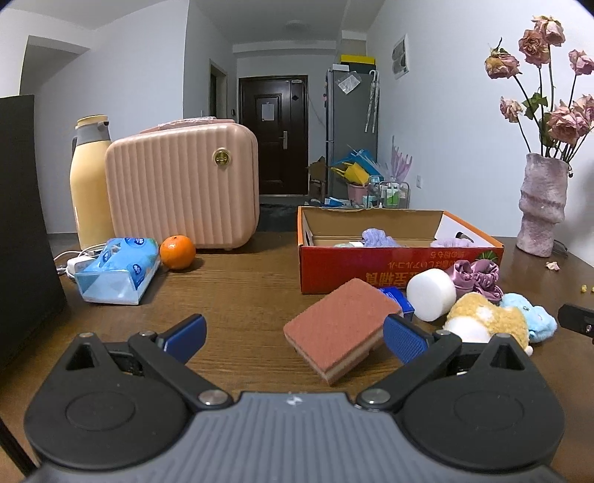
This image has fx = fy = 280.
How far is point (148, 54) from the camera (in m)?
2.057
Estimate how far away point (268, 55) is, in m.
3.903
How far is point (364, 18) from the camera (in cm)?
238.6
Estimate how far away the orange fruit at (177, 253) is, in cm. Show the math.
Physical size ≈ 5.8 cm
Opposite edges: (175, 235), (180, 270)
Size in pixels = √((180 - 175)² + (270 - 235)²) = 35 px
Depth = focal length · physical size / size in pixels = 280 · 5.8 / 35 = 46.4 cm
